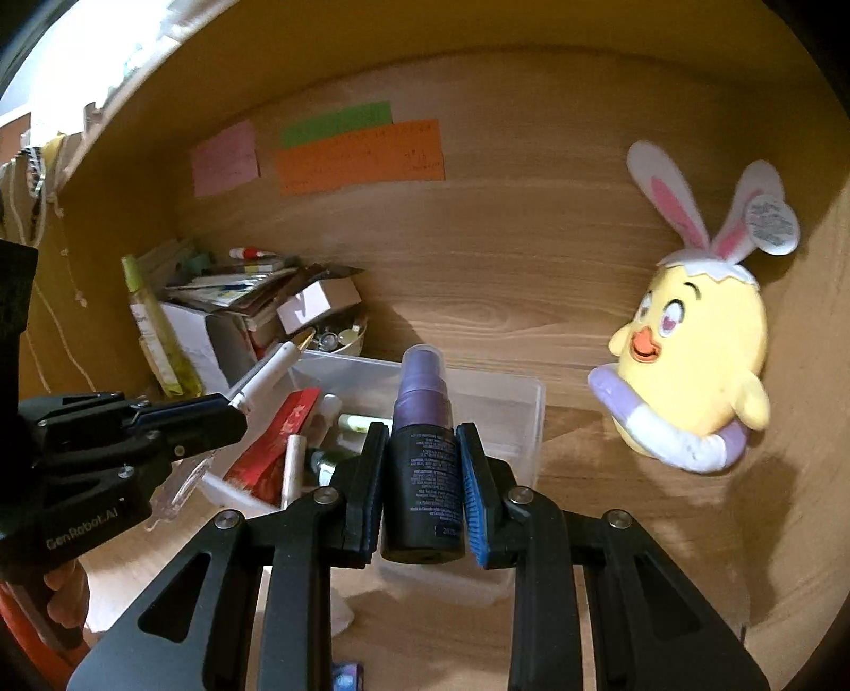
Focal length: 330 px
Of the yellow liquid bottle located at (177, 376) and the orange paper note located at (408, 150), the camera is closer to the orange paper note.
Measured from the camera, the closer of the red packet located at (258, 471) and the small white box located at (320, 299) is the red packet.
